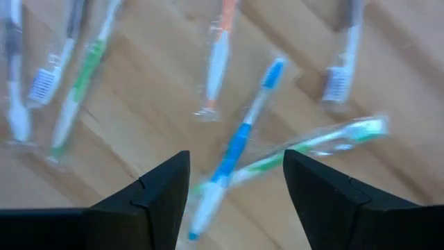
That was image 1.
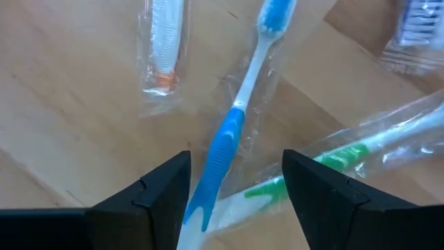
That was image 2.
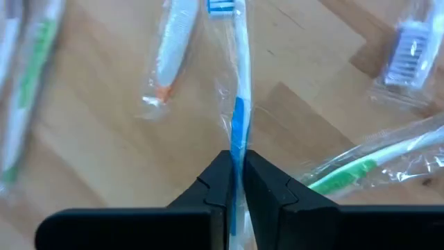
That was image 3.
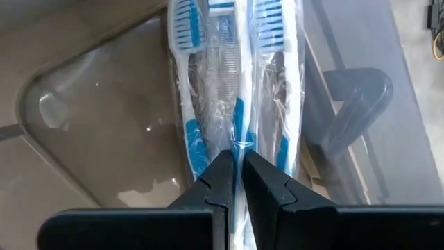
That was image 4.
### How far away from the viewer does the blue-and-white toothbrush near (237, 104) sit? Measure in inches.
3.7

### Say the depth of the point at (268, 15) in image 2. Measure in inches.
3.6

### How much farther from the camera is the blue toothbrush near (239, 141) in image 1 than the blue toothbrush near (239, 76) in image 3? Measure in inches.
3.0

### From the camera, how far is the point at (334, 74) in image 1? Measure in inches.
7.7

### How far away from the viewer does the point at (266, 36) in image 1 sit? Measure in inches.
7.9

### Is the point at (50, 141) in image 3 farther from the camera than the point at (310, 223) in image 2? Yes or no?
Yes

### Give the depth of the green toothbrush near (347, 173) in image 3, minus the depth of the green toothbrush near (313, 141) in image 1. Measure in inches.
-3.4

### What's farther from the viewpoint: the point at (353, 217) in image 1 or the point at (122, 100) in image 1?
point at (122, 100) in image 1

